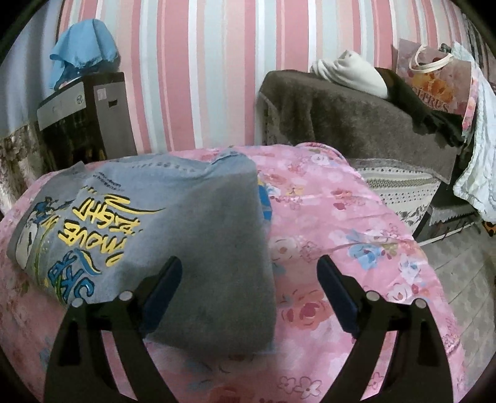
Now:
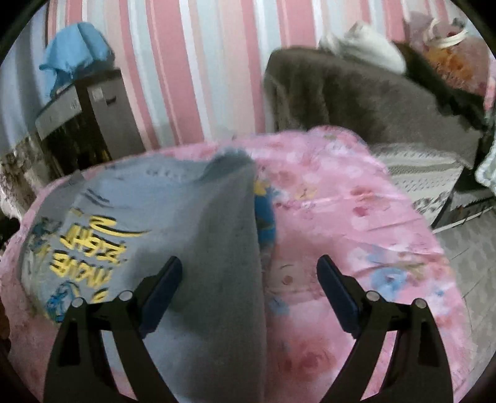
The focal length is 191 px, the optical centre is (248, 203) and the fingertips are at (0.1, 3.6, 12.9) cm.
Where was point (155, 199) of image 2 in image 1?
[166, 186]
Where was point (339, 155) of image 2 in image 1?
[322, 165]
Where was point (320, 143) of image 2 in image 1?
[306, 154]
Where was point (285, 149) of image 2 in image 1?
[276, 158]
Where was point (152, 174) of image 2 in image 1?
[163, 166]
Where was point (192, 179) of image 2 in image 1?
[200, 173]
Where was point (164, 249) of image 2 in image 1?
[174, 227]
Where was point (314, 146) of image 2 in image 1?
[301, 157]
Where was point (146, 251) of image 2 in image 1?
[158, 227]
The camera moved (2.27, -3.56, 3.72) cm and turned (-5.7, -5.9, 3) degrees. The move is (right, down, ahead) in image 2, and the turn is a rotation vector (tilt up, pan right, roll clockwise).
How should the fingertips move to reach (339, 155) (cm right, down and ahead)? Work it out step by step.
In image 1: (322, 165)
Lens distortion: too large to triangulate
Depth: about 27.3 cm
Right of the camera: about 14.5 cm
Down from the camera: about -7.7 cm
Offset = (right, down, depth) - fingertips = (14.5, -7.7, 27.3) - (0.1, 3.6, 12.9) = (14.4, -11.3, 14.4) cm
If I closed now, would that point be between the fingertips? no
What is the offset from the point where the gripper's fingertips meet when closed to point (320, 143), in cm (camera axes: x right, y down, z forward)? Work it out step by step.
In image 1: (306, 154)
Lens distortion: too large to triangulate
Depth: about 30.6 cm
Right of the camera: about 12.5 cm
Down from the camera: about -10.6 cm
Offset = (right, down, depth) - fingertips = (12.5, -10.6, 30.6) - (0.1, 3.6, 12.9) = (12.4, -14.2, 17.7) cm
If I closed now, would that point be between the fingertips? no
